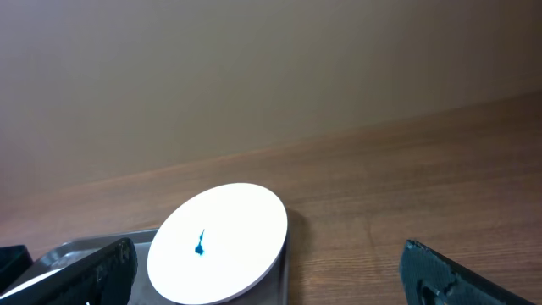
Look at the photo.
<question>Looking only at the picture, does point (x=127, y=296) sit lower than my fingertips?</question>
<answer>Yes.</answer>
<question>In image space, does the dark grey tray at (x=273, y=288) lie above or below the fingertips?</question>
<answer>Below.</answer>
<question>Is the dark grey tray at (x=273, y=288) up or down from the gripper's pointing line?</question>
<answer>Down.</answer>
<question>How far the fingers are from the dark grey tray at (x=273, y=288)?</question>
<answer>~229 mm.</answer>
